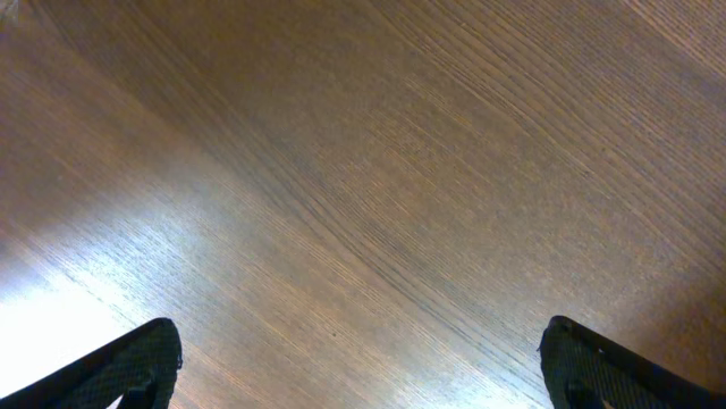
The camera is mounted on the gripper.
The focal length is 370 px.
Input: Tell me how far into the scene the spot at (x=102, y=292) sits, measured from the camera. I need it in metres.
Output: approximately 0.365 m
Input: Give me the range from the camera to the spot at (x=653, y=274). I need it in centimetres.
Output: approximately 28.5 cm
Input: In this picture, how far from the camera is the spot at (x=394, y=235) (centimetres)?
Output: approximately 30.9 cm
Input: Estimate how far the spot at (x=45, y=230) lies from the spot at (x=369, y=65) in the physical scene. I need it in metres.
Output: approximately 0.353 m
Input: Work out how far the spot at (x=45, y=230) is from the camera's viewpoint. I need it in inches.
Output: approximately 14.2 in
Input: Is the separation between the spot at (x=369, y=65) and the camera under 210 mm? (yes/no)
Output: no
